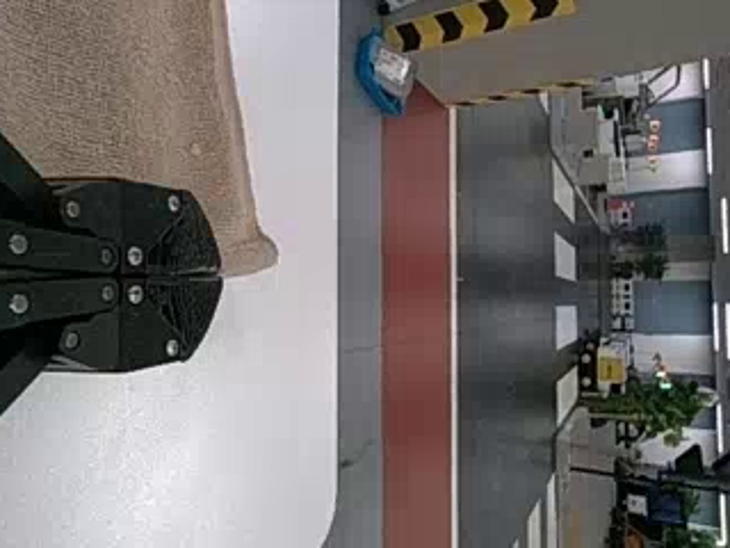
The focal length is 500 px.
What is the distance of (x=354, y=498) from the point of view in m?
1.896

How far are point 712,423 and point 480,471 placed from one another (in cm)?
1179.4

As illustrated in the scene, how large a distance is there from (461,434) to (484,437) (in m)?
0.501

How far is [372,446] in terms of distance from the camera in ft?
6.687

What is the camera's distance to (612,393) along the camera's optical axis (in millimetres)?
7634

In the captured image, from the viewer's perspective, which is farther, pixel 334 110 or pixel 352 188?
pixel 352 188

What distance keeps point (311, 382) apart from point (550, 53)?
229.8 cm

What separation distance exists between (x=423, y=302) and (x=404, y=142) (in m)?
0.799

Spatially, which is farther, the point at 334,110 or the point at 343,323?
the point at 343,323

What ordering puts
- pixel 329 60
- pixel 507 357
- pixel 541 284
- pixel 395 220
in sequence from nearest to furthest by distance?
pixel 329 60 → pixel 395 220 → pixel 507 357 → pixel 541 284

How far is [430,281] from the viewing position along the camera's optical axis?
2614mm

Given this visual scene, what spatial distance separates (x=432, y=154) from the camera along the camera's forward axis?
2.677 m

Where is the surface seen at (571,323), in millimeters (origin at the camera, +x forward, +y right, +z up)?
(7391, 3145, -749)

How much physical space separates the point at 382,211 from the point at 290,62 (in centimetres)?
182.8

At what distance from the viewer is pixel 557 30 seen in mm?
2004

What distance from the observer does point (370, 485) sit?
2.005m

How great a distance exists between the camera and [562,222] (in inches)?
267.10

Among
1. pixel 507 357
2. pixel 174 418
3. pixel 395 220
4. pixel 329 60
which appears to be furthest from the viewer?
pixel 507 357

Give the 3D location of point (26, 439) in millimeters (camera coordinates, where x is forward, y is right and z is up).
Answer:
(194, -129, -63)

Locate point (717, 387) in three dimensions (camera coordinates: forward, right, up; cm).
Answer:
(1169.9, 867.1, -278.5)

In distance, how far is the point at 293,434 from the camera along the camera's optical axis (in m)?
0.327

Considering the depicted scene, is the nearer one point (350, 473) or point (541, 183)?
point (350, 473)

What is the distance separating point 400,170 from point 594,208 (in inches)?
377.17
